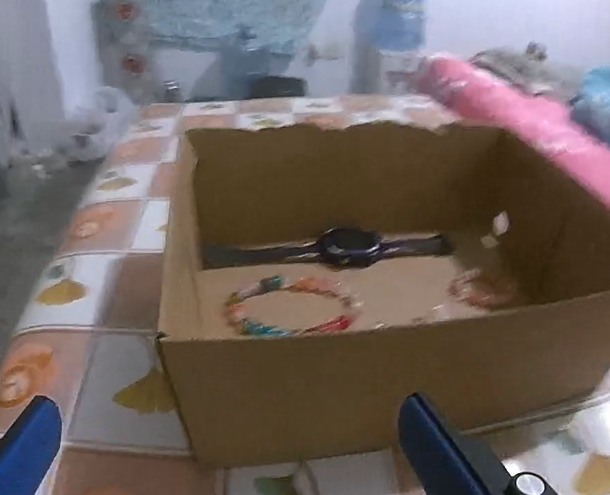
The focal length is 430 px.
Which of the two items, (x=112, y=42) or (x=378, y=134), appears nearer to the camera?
(x=378, y=134)

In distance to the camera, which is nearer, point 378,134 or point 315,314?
point 315,314

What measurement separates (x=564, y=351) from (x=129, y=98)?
7.160 feet

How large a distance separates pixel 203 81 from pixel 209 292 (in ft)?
6.758

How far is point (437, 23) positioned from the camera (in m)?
1.962

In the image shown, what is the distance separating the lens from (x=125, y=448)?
0.208 m

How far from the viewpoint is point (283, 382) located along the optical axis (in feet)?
0.533

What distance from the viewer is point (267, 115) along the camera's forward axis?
0.688 metres

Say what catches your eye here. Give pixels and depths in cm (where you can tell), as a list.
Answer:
- smaller pink bead bracelet [480, 289]
- dark wristwatch [346, 246]: 35.5 cm
- multicoloured bead bracelet [290, 308]
- open cardboard box [401, 389]

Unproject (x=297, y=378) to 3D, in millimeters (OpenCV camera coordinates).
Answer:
(-2, 52, 162)

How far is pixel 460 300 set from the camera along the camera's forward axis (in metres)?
0.327

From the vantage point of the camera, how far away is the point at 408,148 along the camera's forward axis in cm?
35.4

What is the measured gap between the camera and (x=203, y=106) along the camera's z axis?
73.1 cm

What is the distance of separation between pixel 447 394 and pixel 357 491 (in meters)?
0.072

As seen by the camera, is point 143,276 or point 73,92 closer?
point 143,276

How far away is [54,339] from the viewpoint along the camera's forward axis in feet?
0.879

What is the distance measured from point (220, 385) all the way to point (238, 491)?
8.5 cm

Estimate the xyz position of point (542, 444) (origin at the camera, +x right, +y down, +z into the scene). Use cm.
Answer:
(16.2, 12.1, 22.4)
